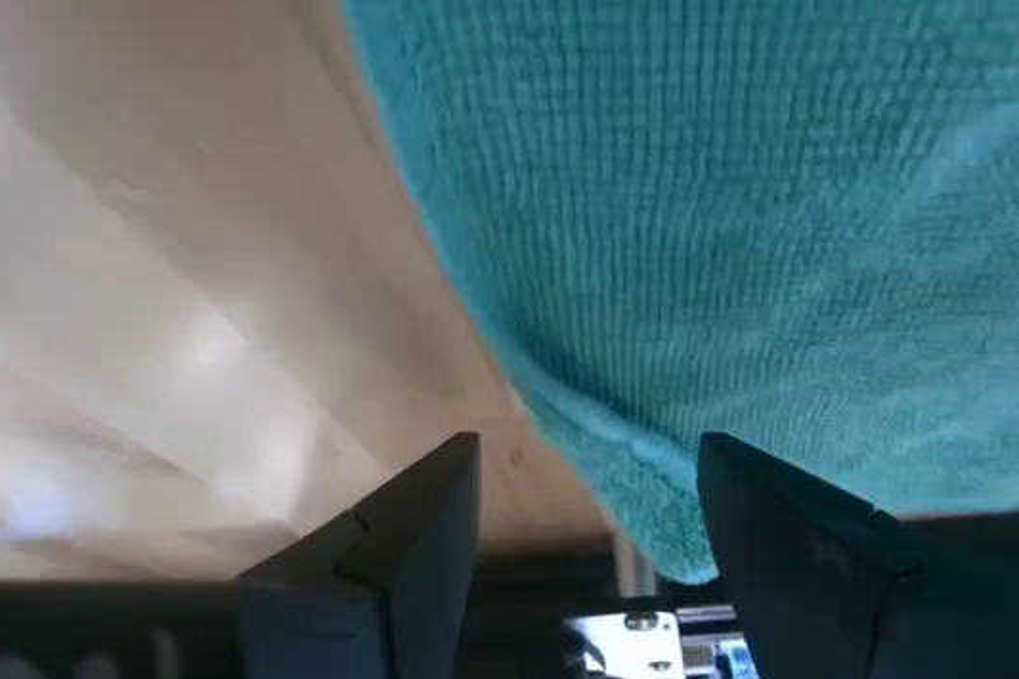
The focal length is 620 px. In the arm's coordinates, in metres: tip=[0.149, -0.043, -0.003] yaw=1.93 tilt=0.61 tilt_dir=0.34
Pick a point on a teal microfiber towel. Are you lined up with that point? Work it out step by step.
Teal microfiber towel: pixel (782, 201)
Going straight down, the gripper lands at: (590, 414)
Gap right in the picture ≈ 0.021 m
Gap up in the picture ≈ 0.047 m
Picture right, in the arm's axes = (cos(yaw), sin(yaw)) = (cos(1.93), sin(1.93)) = (-0.352, 0.936)
Picture up, in the arm's axes = (-sin(yaw), cos(yaw)) = (-0.936, -0.352)
Move = gap right × picture right + gap up × picture up = 0.021 × (-0.352, 0.936) + 0.047 × (-0.936, -0.352) = (-0.051, 0.003) m
New position = tip + move = (0.149, -0.043) + (-0.051, 0.003) = (0.098, -0.040) m
Distance to move = √((-0.051)² + 0.003²) = 0.051 m
Lined up (within 0.02 m)? 0.051 ≥ 0.02, so no
